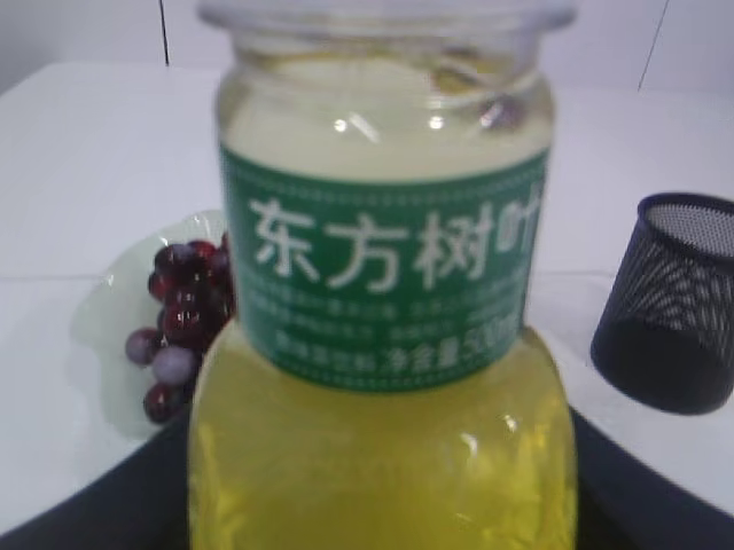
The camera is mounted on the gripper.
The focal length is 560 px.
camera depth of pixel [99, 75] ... 81 cm
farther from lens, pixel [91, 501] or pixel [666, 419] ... pixel [666, 419]
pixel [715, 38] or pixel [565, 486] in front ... pixel [565, 486]
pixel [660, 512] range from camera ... 7 cm
